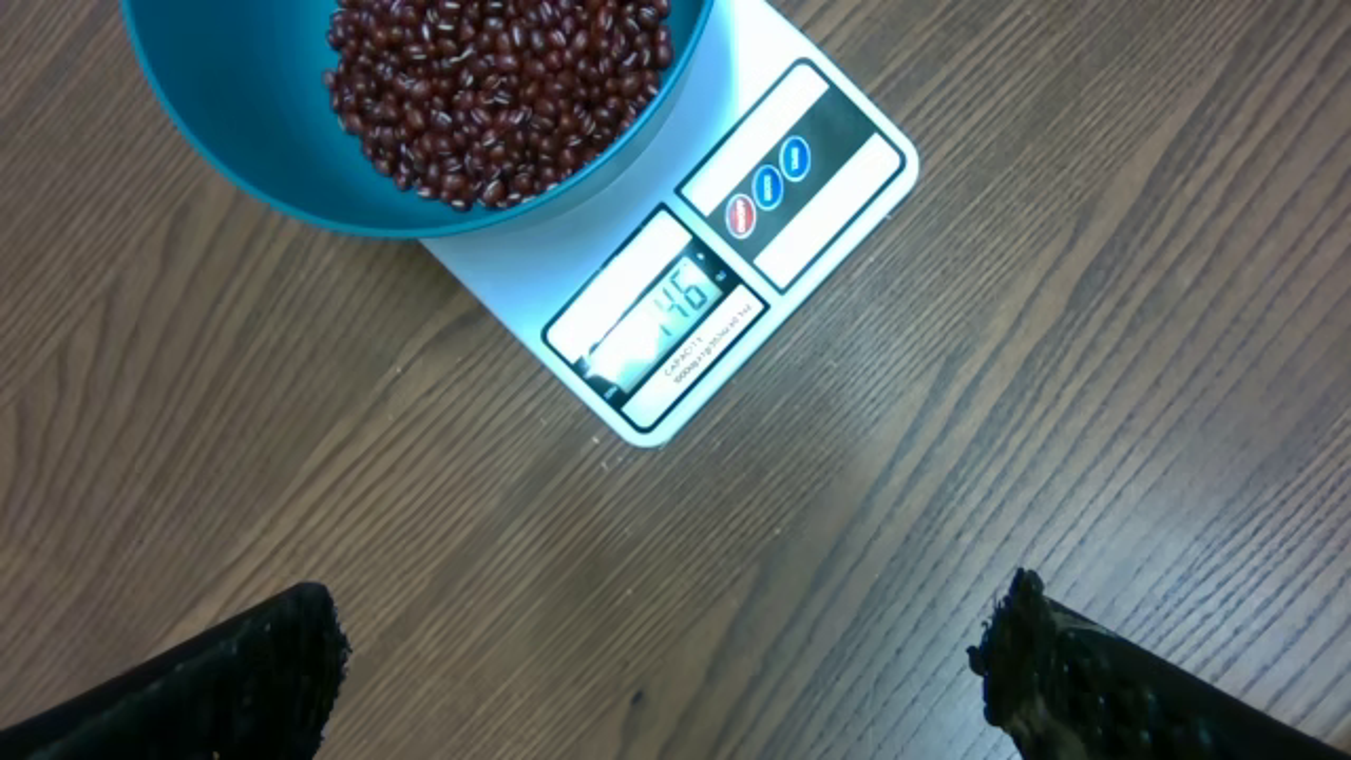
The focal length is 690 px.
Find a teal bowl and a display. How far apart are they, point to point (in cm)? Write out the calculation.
Teal bowl: pixel (237, 55), depth ≈ 21.3 cm
Display: pixel (682, 296), depth ≈ 25.4 cm
Offset across the image ≈ 15.7 cm
Depth offset = 25.4 - 21.3 = 4.1 cm
Straight-line distance = √(offset across the image² + depth offset²) = √(15.7² + 4.1²) = 16.2 cm
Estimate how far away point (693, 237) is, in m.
0.252
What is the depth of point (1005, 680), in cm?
9.5
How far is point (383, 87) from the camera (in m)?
0.229
